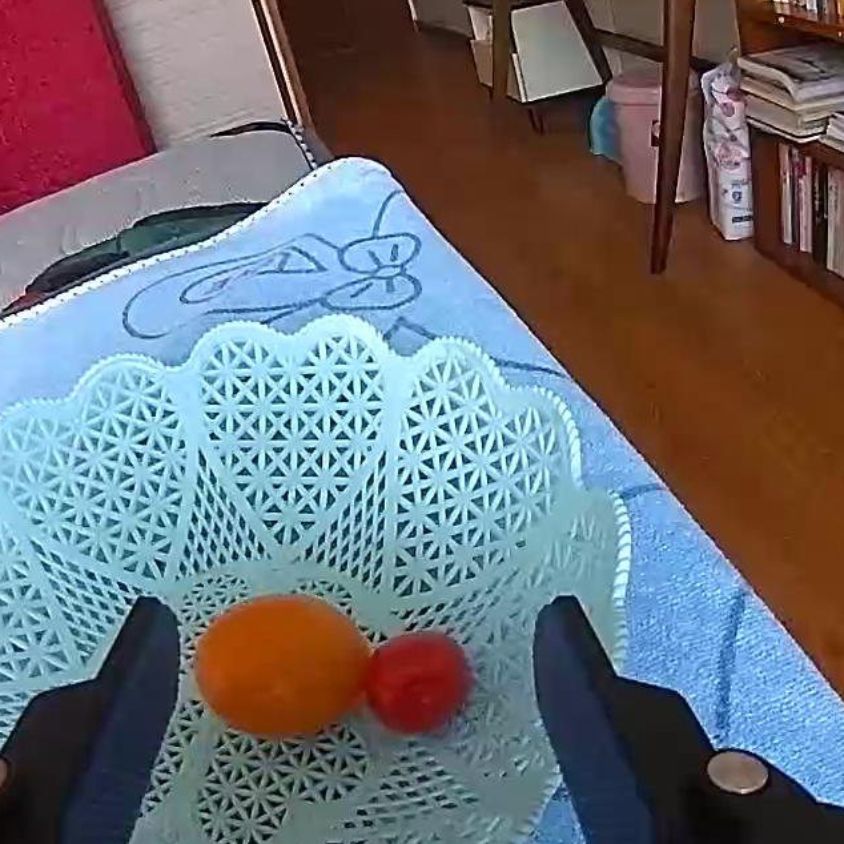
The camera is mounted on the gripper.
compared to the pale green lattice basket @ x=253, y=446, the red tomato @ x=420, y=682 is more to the right in this shot.
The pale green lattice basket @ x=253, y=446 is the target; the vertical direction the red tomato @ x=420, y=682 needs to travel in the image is up.
